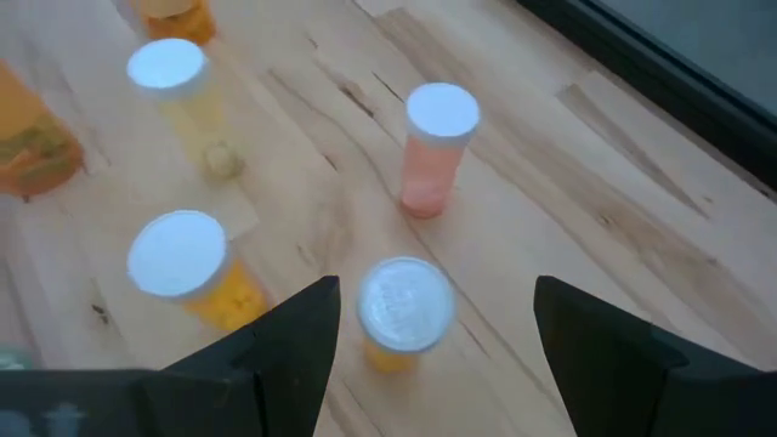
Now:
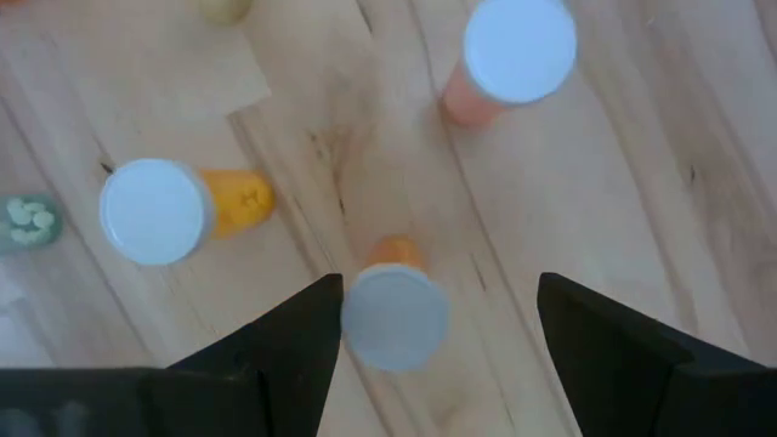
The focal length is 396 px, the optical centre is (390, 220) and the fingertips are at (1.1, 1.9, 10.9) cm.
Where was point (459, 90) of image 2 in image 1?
[412, 158]
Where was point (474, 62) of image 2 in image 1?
[417, 122]
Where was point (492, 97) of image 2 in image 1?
[434, 136]
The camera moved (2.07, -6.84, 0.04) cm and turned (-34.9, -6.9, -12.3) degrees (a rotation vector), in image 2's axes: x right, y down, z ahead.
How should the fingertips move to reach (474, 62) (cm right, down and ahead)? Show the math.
Match in image 1: (417, 122)
Lens distortion: small
Without the rotation = (417, 122) rotated by (34.9, 6.9, 12.3) degrees = (557, -216)
Disparity in y = -216 − 62 = -278 px
Pixels from centre = -216 − 220 = -436 px
Depth = (focal length × move down − pixels from centre × move ahead) / disparity = (396 × (-6.84) − (-436) × 0.04) / (-278) = (-2708.64 − (-17.44)) / (-278) = -2691.2 / (-278) = 9.7 cm
Right of the camera = (x − centre x) × depth / focal length = (474 − 390) × 9.7 / 396 = 2.1 cm
Down from the camera = (y − centre y) × depth / focal length = (62 − 220) × 9.7 / 396 = -3.9 cm
From the fingertips = (right, down, depth) − fingertips = (2.1, -3.9, 9.7) − (1.1, 1.9, 10.9) = (1.0, -5.8, -1.2) cm
Between the fingers? no
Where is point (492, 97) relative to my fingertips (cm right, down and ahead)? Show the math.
Match in image 1: (434, 136)
Lens distortion: small
Without the rotation = (434, 136) rotated by (34.9, 6.9, 12.3) degrees = (573, -182)
Disparity in y = -182 − 97 = -279 px
Pixels from centre = -182 − 220 = -402 px
Depth = (focal length × move down − pixels from centre × move ahead) / disparity = (396 × (-6.84) − (-402) × 0.04) / (-279) = (-2708.64 − (-16.08)) / (-279) = -2692.56 / (-279) = 9.7 cm
Right of the camera = (x − centre x) × depth / focal length = (492 − 390) × 9.7 / 396 = 2.5 cm
Down from the camera = (y − centre y) × depth / focal length = (97 − 220) × 9.7 / 396 = -3.0 cm
From the fingertips = (right, down, depth) − fingertips = (2.5, -3.0, 9.7) − (1.1, 1.9, 10.9) = (1.4, -4.9, -1.2) cm
Between the fingers? no
